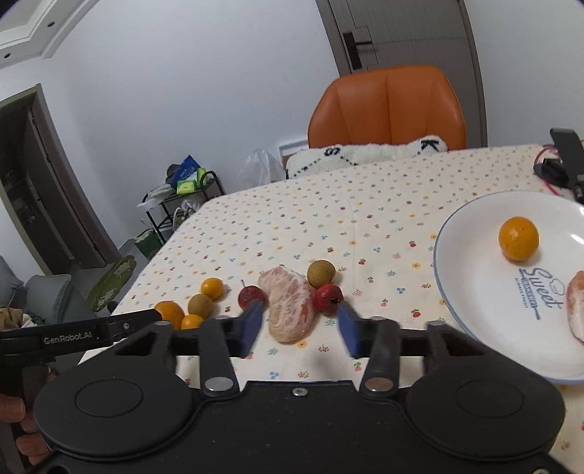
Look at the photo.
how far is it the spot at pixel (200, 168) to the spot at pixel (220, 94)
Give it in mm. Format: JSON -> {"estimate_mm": 529}
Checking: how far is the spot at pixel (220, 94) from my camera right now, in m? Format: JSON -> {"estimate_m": 1.532}
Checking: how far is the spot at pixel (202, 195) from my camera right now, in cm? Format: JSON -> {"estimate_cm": 180.1}
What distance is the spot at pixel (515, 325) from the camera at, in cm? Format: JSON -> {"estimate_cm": 14.3}
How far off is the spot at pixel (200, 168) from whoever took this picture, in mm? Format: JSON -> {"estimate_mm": 1756}
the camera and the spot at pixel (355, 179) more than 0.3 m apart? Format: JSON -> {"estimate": true}
